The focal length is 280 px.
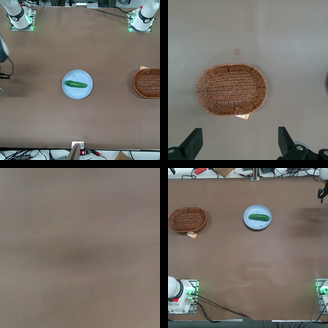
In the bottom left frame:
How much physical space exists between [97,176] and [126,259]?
11.0cm

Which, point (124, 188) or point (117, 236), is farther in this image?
point (117, 236)

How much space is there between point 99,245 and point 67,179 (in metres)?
0.085

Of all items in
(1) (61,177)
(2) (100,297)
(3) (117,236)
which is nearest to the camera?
(1) (61,177)

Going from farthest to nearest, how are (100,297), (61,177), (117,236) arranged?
(100,297)
(117,236)
(61,177)

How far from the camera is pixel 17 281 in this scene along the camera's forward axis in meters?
0.353

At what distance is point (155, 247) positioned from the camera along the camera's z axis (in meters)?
0.352

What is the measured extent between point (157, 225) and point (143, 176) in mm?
64

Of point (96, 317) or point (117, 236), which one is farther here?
point (96, 317)

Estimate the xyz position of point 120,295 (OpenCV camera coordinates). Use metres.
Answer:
(0.054, 0.064, 0.373)

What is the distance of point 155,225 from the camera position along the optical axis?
34.0 cm

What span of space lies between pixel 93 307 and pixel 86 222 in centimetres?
11.8

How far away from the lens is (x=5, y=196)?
31.5 cm

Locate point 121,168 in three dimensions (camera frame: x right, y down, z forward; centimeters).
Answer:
(4.6, -8.9, 31.1)

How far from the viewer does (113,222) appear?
0.334 meters

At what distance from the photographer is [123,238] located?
0.344 metres

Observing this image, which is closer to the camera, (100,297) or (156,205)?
(156,205)

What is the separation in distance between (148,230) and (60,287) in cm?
13.1

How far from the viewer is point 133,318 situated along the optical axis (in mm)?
390

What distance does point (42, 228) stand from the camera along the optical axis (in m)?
0.331

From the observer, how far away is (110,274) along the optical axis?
360mm

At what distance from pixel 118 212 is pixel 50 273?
111 mm

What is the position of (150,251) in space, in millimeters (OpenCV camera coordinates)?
(90, 4, 353)
